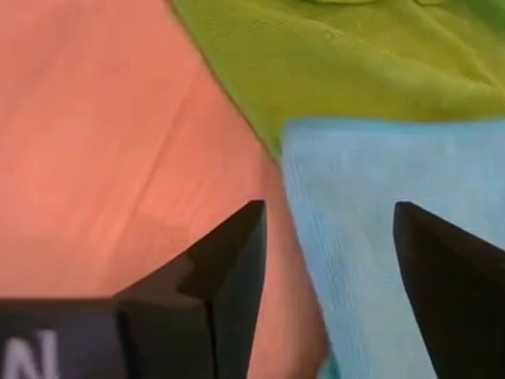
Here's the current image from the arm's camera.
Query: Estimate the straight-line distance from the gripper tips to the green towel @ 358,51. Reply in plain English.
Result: Measured from the fingertips, the green towel @ 358,51 is 128 millimetres away.
